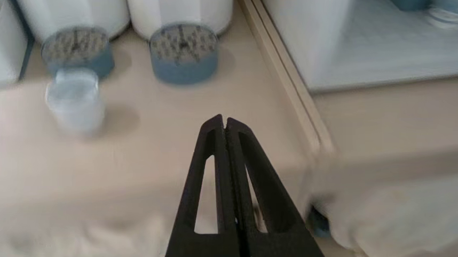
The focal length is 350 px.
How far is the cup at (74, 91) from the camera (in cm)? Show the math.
Physical size ≈ 9.5 cm
Edge pixels: (73, 69), (76, 134)
Size in pixels = √((76 − 73)² + (134 − 69)²) = 65 px
Distance = focal length × physical size ÷ size in pixels = 350 × 9.5 ÷ 65 = 51.2 cm
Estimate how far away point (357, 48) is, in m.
0.55
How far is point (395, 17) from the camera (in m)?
0.60
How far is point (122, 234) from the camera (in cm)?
76.3
